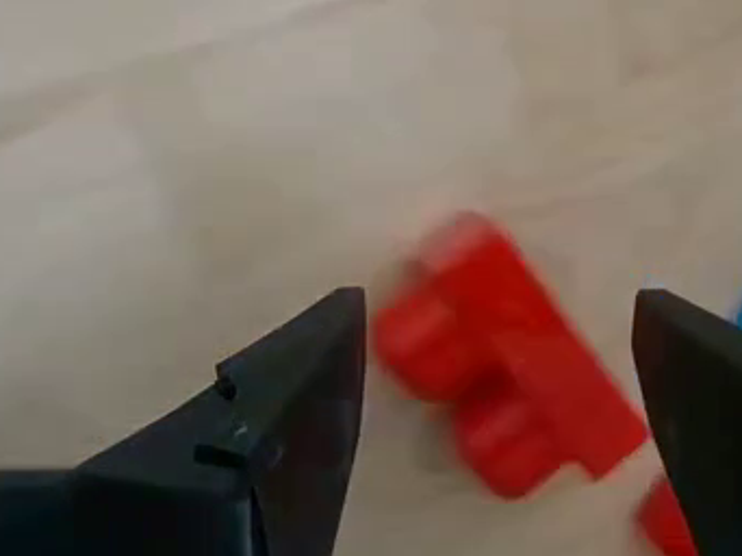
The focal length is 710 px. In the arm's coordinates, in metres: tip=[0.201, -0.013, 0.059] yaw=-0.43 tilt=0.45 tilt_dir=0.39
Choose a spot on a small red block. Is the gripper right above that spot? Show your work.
Small red block: pixel (500, 378)
Going straight down, the gripper lands at: (370, 273)
Gap right in the picture ≈ 0.028 m
Gap up in the picture ≈ -0.026 m
Picture right, in the arm's axes = (cos(yaw), sin(yaw)) = (cos(-0.43), sin(-0.43)) = (0.909, -0.417)
Picture up, in the arm's axes = (-sin(yaw), cos(yaw)) = (0.417, 0.909)
Move = gap right · picture right + gap up · picture up = 0.028 · (0.909, -0.417) + (-0.026) · (0.417, 0.909) = (0.015, -0.035) m
Target = tip + move = (0.201, -0.013) + (0.015, -0.035) = (0.216, -0.048) m
Length of the move = √(0.015² + (-0.035)²) = 0.038 m
Lined up (within 0.02 m)? 0.038 ≥ 0.02, so no
